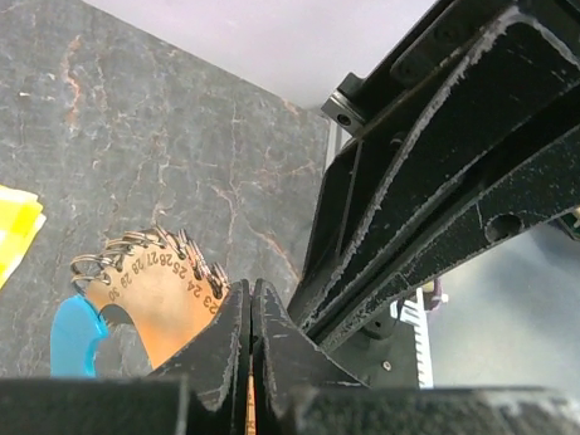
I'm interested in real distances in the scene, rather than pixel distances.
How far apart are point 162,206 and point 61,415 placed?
1.418 ft

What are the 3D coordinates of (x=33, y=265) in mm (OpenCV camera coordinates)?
(-189, 36, 350)

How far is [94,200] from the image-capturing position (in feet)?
1.375

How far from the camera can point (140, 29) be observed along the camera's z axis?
2.136ft

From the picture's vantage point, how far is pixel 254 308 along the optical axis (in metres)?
0.121

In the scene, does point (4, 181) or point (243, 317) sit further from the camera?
point (4, 181)

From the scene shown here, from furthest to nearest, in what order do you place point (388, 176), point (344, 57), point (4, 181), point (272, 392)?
point (344, 57)
point (4, 181)
point (388, 176)
point (272, 392)

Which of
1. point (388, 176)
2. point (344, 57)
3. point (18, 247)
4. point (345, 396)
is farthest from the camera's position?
point (344, 57)

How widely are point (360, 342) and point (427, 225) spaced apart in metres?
0.313

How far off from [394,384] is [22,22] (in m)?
0.553

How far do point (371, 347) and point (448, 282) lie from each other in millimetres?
169

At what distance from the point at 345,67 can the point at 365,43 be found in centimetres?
4.3

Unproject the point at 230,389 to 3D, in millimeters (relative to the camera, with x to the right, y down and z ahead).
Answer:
(-9, 26, 75)

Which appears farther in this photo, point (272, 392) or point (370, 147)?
point (370, 147)

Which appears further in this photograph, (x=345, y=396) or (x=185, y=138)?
(x=185, y=138)

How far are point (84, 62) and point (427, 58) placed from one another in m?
0.498

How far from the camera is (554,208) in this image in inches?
5.16

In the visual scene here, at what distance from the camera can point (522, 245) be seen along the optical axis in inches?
27.78

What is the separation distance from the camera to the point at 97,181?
0.434 metres

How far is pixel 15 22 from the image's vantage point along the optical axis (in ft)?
1.774

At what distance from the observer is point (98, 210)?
41.3 centimetres

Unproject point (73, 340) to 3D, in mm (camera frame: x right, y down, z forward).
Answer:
(-91, 52, 200)

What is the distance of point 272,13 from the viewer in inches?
26.26
